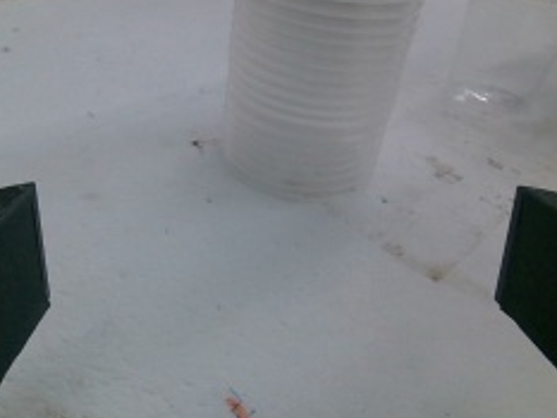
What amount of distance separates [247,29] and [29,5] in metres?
0.26

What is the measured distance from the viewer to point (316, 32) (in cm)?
17.8

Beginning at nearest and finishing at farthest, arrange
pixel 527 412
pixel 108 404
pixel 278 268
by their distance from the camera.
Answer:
pixel 108 404 → pixel 527 412 → pixel 278 268

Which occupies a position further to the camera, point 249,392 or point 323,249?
point 323,249

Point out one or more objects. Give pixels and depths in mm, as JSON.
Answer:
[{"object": "small reddish scrap", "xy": [235, 416], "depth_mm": 137}]

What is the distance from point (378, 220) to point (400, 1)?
0.08m

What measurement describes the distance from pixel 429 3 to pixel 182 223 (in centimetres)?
40.2

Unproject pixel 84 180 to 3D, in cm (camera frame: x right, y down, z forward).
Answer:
(-8.1, -1.2, 20.8)

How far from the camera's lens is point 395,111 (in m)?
0.30

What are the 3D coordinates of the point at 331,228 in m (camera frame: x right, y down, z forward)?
(0.020, 0.007, 0.207)

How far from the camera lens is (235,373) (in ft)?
0.48

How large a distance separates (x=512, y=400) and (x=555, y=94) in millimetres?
261

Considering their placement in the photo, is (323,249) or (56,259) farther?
(323,249)

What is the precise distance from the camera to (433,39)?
41.3cm

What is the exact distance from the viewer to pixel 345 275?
0.19m

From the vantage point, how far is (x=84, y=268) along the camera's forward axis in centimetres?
17.0

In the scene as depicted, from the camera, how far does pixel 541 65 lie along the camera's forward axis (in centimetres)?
30.1

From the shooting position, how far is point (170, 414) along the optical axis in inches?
5.30
